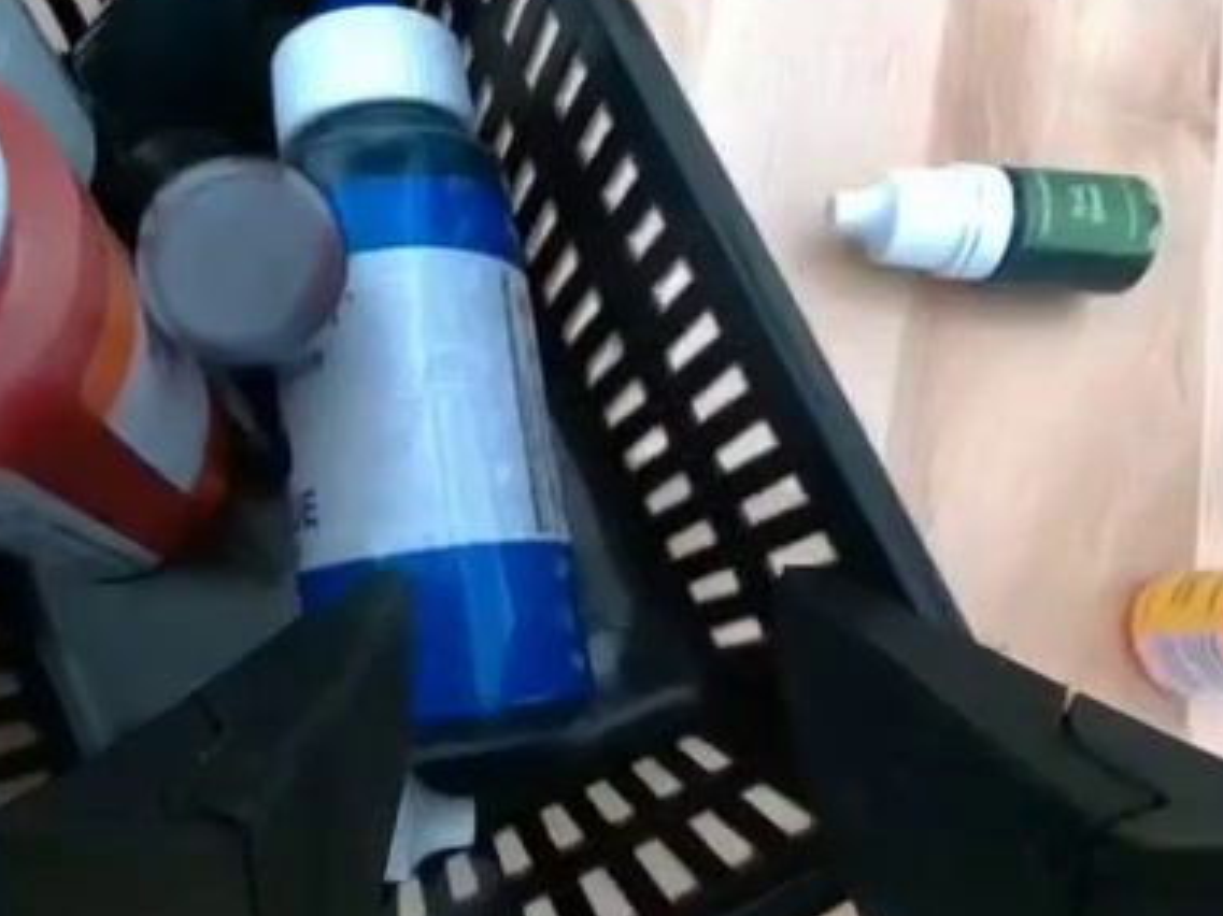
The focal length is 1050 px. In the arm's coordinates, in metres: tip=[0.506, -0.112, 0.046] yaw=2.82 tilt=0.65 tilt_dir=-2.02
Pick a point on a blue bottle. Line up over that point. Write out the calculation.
Blue bottle: pixel (421, 398)
Going straight down, the gripper lands at: (588, 631)
Offset right in the image ≈ -0.019 m
Offset up in the image ≈ 0.025 m
Image right, in the arm's axes = (cos(yaw), sin(yaw)) = (cos(2.82), sin(2.82)) = (-0.949, 0.316)
Image up, in the arm's axes = (-sin(yaw), cos(yaw)) = (-0.316, -0.949)
Move = offset right * image right + offset up * image up = -0.019 * (-0.949, 0.316) + 0.025 * (-0.316, -0.949) = (0.010, -0.030) m
New position = tip + move = (0.506, -0.112) + (0.010, -0.030) = (0.516, -0.142) m
Distance to move = sqrt(0.010^2 + (-0.030)^2) = 0.032 m
Lined up before moving (within 0.02 m)? 0.032 >= 0.02, so no
